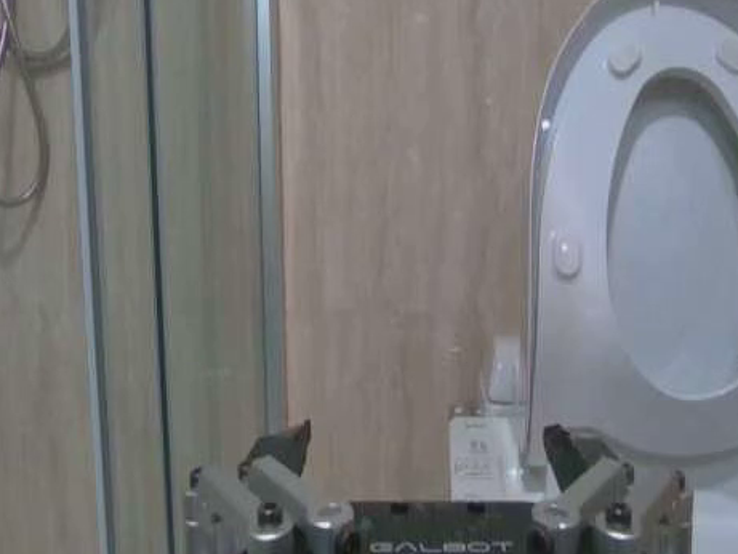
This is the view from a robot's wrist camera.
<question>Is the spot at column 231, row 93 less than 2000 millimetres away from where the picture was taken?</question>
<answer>Yes</answer>
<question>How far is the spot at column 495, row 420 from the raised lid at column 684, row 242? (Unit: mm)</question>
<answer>299 millimetres</answer>
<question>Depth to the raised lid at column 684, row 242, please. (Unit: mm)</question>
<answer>626 millimetres</answer>
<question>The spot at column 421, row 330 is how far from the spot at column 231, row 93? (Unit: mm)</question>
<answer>431 millimetres</answer>
